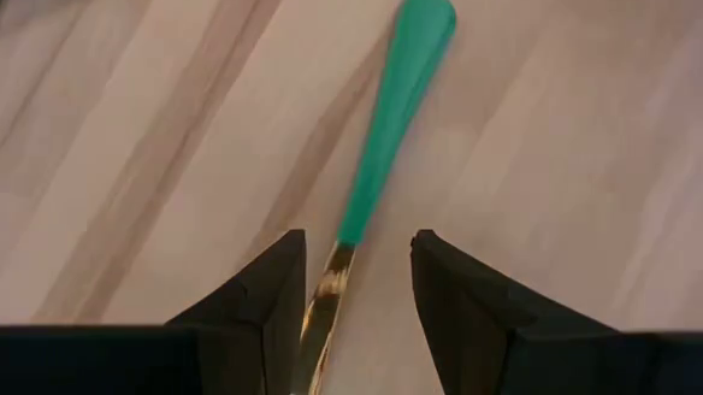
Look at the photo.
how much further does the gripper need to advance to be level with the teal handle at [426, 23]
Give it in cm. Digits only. 6
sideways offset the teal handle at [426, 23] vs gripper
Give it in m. right 0.03
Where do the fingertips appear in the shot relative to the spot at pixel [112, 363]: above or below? above
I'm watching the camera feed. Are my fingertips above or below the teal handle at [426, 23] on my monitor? below
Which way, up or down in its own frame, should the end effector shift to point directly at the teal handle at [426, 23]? up
